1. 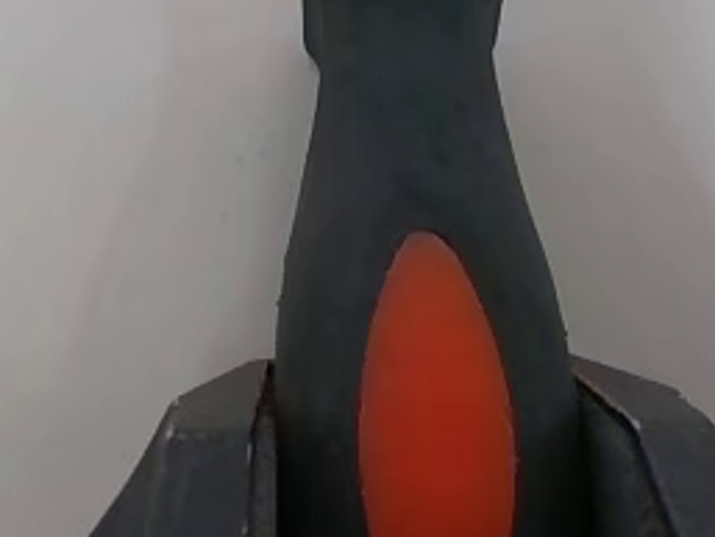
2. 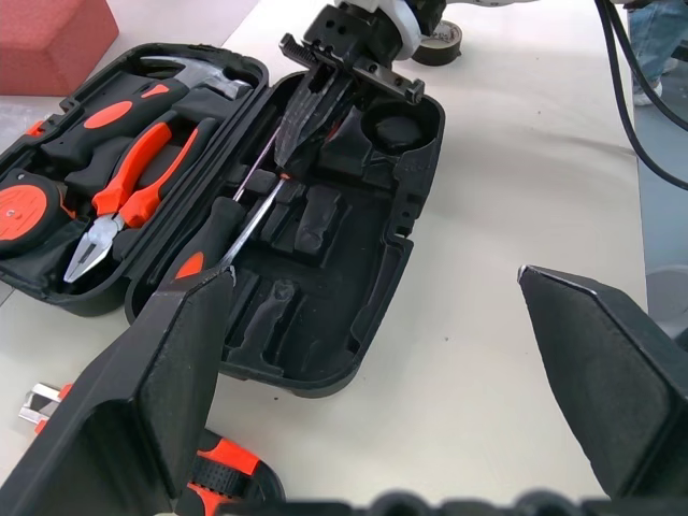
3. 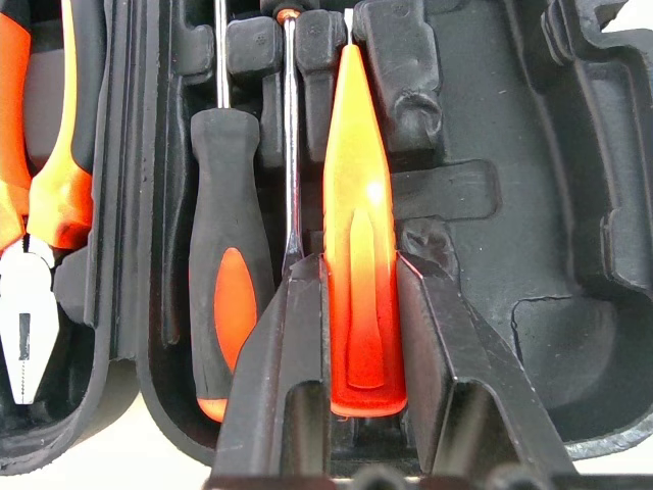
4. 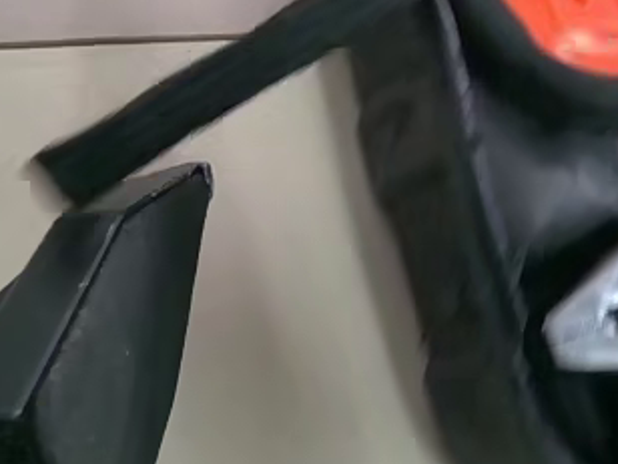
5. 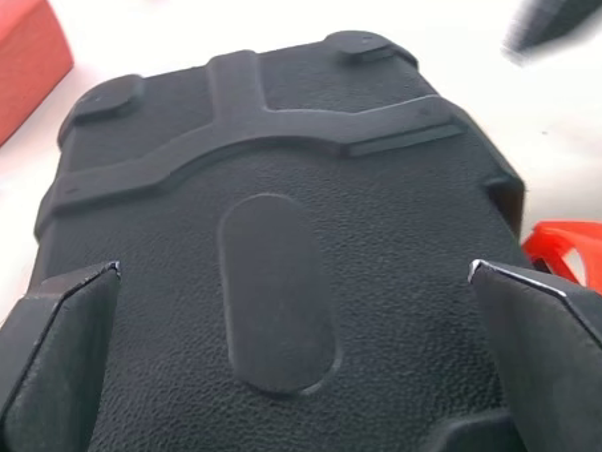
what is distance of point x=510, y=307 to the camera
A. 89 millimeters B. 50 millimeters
A.
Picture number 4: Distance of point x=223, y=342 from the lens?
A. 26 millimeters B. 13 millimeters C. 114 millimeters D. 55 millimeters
C.
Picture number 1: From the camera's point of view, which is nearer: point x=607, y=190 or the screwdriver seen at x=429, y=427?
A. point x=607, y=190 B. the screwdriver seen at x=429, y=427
B.
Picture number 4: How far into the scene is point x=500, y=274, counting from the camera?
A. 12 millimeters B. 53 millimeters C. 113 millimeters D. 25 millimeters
C.
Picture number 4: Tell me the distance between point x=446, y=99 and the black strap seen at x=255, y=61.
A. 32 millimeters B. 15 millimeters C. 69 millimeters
A.
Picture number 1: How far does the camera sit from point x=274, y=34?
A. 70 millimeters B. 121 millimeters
B.
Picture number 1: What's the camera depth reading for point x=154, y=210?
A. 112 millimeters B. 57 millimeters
A.
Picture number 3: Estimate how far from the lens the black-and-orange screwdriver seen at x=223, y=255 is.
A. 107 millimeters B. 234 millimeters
A.
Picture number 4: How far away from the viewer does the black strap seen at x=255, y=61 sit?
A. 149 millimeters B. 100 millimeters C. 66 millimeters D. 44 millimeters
B.
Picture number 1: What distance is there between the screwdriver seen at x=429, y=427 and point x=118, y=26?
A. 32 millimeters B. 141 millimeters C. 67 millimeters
C.
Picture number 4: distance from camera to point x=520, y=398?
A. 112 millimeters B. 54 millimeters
A.
